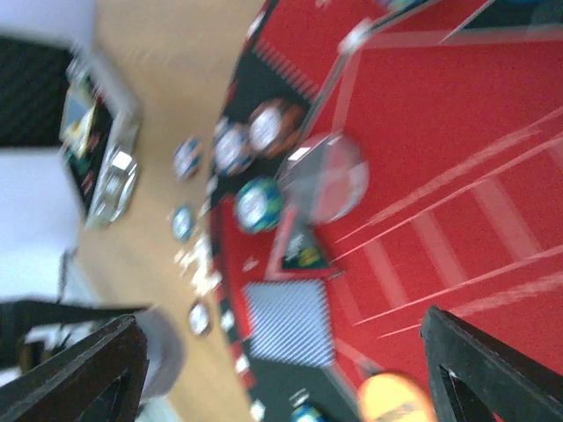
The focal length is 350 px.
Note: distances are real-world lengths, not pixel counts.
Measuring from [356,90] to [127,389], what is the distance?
0.209m

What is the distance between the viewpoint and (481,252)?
7.06 inches

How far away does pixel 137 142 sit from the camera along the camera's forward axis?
470mm

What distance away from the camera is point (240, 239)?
317 mm

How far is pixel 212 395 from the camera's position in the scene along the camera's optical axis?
1.188 feet

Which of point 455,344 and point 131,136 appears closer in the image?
point 455,344

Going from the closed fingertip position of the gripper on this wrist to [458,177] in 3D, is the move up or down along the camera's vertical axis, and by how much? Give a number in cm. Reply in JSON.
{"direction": "up", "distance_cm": 5.2}

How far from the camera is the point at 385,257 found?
21.8cm

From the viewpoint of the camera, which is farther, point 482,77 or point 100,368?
point 482,77

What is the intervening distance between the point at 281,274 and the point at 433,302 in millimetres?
117

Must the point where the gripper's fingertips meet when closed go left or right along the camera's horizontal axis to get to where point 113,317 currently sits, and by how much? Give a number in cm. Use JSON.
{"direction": "left", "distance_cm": 11.8}

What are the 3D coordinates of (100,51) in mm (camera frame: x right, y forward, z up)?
(-299, 559, 264)

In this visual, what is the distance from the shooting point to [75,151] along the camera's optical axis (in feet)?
1.880

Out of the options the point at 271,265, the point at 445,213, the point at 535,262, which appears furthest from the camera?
the point at 271,265

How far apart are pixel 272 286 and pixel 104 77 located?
41.1 centimetres

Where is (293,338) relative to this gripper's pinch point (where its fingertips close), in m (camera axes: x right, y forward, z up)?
(0.008, 0.175, -0.066)

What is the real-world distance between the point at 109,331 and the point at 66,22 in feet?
2.277

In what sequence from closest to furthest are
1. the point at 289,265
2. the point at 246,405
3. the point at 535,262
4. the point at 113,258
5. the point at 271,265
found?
the point at 535,262
the point at 289,265
the point at 271,265
the point at 246,405
the point at 113,258

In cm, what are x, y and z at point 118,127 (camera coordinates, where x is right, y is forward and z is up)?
(-21.2, 44.1, 10.9)

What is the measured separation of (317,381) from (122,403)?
0.206 m

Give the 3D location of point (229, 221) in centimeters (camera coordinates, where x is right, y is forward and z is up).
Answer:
(-5.1, 32.8, -0.8)

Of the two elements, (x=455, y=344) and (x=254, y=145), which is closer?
(x=455, y=344)

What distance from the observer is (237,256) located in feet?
1.053

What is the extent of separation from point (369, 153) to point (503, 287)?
107 mm

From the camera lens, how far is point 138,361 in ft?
0.298

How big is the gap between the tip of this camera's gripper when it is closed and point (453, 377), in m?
0.043

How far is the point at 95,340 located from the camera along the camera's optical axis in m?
0.074
